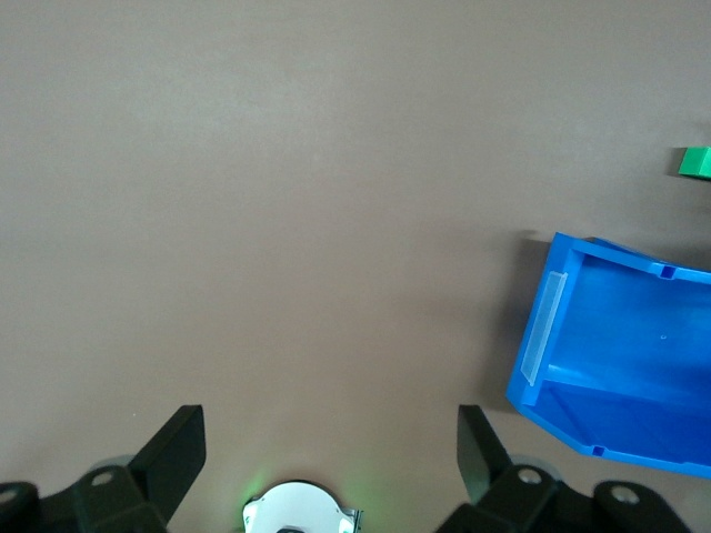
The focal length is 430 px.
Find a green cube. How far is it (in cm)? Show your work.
Pixel: (694, 162)
Edge pixels: (694, 147), (694, 178)
Apparent span = 178 − 147 = 31 px
Actual span ≈ 4.0 cm
Distance from the camera = focal length × actual span / apparent span = 430 × 4.0 / 31 = 55.5 cm
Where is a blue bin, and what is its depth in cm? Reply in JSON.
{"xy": [621, 366], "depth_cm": 62.9}
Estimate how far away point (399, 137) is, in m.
0.574
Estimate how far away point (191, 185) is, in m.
0.606
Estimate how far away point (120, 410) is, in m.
0.703
